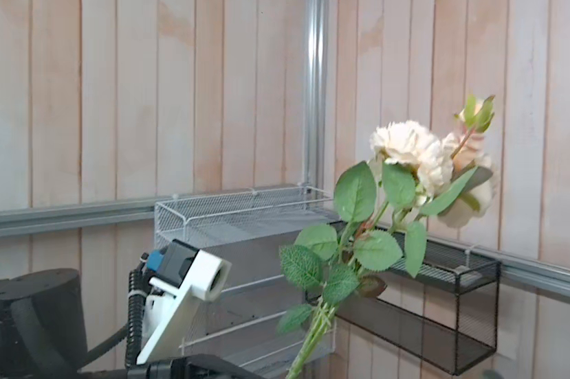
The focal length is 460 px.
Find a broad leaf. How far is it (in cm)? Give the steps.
Position in the image: (355, 190)
Endpoints: (354, 165), (354, 222)
Size in pixels = 222 - 165 = 57 px
True size ≈ 4.5 cm
Depth = focal length * true size / size in pixels = 460 * 4.5 / 57 = 36.3 cm
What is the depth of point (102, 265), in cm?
75.1
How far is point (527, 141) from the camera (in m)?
0.709
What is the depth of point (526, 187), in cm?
70.9
